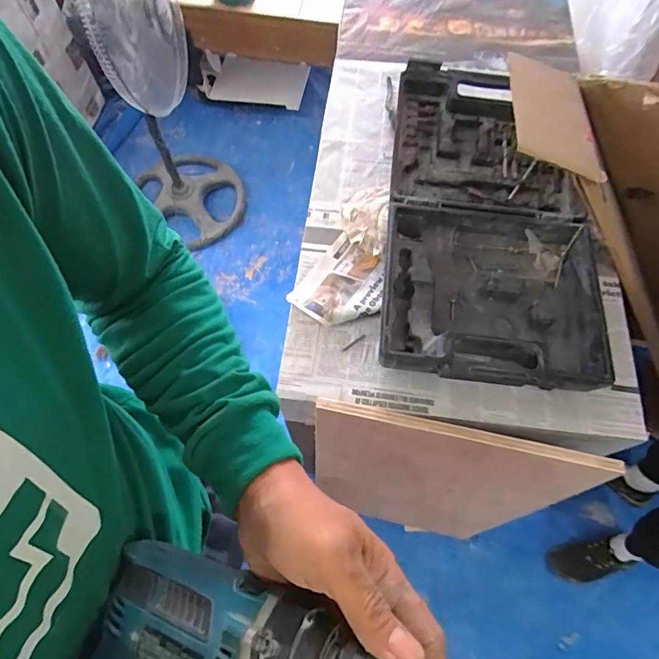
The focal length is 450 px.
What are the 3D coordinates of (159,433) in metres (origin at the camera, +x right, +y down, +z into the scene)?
(-0.187, 0.114, 0.500)

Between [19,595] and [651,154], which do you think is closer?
[19,595]

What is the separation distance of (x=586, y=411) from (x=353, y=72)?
84.6 cm

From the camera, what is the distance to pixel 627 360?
73.2 centimetres

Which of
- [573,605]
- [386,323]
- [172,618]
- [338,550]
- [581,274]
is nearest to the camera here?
[338,550]

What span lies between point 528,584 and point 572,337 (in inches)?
36.76

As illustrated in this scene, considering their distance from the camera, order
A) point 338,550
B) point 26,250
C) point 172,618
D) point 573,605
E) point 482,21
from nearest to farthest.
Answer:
point 26,250 < point 338,550 < point 172,618 < point 482,21 < point 573,605

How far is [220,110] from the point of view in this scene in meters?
2.02

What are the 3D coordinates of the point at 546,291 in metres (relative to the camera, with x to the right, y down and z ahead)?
(0.370, -0.065, 0.776)

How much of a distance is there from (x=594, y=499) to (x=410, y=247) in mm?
1137

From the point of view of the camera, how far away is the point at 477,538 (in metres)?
1.35

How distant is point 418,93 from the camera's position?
2.877ft

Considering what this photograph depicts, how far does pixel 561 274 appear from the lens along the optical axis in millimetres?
783

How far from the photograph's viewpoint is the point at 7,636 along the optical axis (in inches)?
9.27

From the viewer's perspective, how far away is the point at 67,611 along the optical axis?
28.1 cm

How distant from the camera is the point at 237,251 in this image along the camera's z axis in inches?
71.05

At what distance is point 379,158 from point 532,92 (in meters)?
0.31

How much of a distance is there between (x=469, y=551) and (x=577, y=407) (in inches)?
32.60

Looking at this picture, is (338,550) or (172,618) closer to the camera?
(338,550)

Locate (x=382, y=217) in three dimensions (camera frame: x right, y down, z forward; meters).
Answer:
(0.099, -0.207, 0.840)

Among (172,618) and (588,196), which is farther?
(588,196)

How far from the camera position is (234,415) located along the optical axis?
0.32 m

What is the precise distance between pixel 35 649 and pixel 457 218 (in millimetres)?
741
